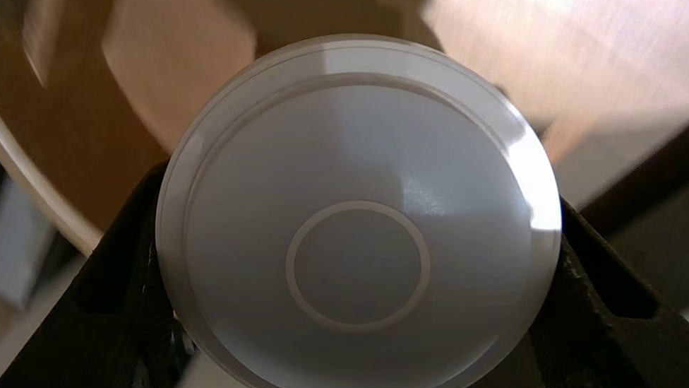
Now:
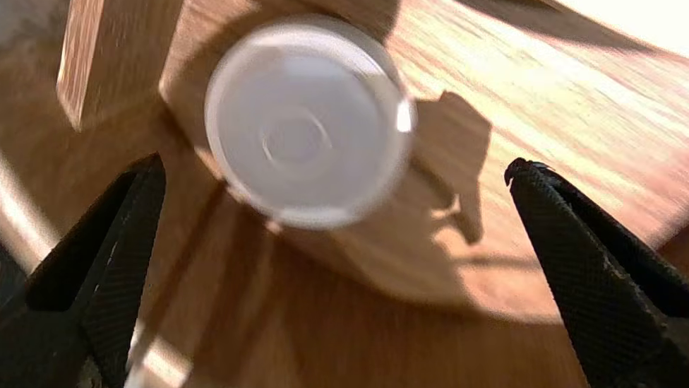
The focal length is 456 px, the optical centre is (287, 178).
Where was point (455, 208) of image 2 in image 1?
hidden
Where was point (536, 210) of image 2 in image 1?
on the gripper
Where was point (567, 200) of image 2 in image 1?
on the gripper
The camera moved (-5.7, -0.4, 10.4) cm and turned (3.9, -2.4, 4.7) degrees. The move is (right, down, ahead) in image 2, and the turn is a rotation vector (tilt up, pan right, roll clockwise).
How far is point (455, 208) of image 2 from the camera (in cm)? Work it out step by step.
Same point in image 1: hidden, so can't triangulate
Depth by eye ≈ 22.6 cm
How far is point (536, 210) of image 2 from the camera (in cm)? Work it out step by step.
Same point in image 1: it moves with the camera, so can't triangulate
Depth by eye ≈ 9.9 cm
